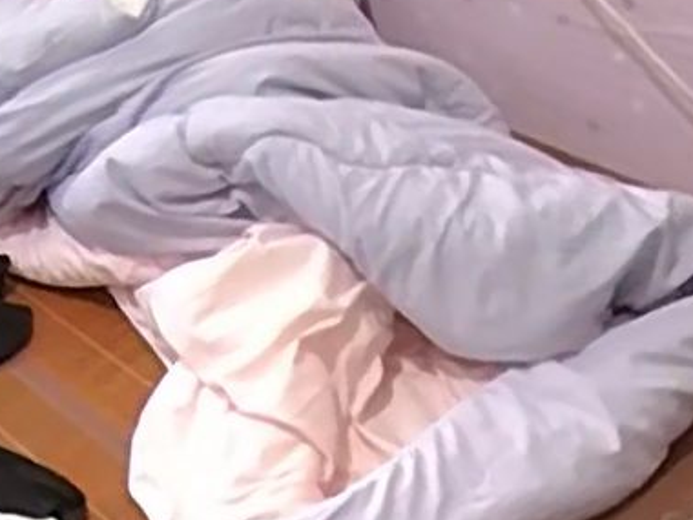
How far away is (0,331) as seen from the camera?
137.7 centimetres

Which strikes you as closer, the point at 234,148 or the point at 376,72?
the point at 234,148

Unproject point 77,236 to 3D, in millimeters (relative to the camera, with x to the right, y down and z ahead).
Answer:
(-315, -28, 1359)

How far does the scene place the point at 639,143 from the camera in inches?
60.66

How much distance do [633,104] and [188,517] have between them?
2.508 feet

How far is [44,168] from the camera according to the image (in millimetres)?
1399

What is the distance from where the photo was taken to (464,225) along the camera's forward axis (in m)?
1.197

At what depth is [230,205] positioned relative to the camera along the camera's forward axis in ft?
4.117

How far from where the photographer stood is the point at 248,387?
3.798ft

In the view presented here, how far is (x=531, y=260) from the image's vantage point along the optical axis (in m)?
1.180

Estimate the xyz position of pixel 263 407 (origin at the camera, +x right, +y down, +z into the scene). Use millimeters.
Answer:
(-81, 142, 1131)

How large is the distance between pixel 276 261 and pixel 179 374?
161mm

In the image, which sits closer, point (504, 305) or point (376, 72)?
point (504, 305)

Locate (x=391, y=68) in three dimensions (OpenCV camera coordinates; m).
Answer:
(0.050, -0.230, 1.459)

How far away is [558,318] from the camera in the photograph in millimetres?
1227

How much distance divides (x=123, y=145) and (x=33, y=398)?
1.004ft

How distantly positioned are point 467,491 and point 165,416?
32.6cm

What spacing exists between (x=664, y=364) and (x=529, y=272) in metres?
0.155

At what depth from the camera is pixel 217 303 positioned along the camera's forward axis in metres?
1.191

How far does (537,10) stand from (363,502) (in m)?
0.813
